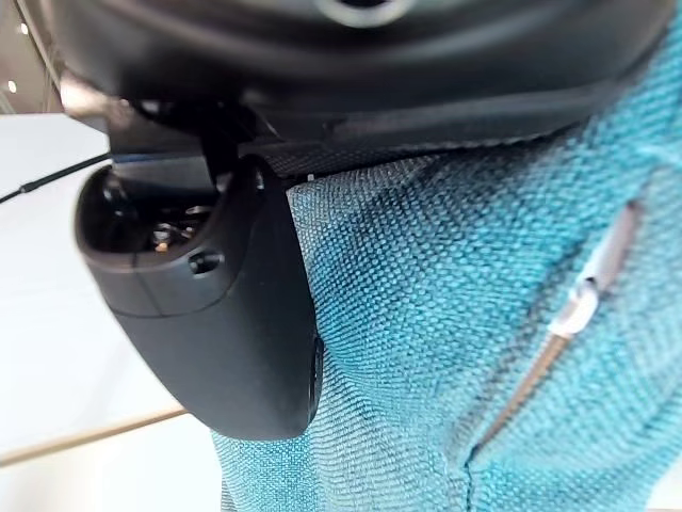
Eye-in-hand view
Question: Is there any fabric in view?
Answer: Yes, blue-green woven fabric.

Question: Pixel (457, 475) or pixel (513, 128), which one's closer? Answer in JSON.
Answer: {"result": "pixel (513, 128)"}

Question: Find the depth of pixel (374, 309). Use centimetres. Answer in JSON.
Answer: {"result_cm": 7.3}

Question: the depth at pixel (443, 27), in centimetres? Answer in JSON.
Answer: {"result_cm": 4.0}

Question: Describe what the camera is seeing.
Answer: A close-up shows blue-green woven fabric with a zip on the right, partly blurred. Black plastic parts, probably belonging to the gripper, cover the top and left of the view, with a thin dark cable at the left edge. Behind them is a pale surface, with some small lights in the top left corner.

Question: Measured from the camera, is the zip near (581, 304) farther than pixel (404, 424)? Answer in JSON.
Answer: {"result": false}

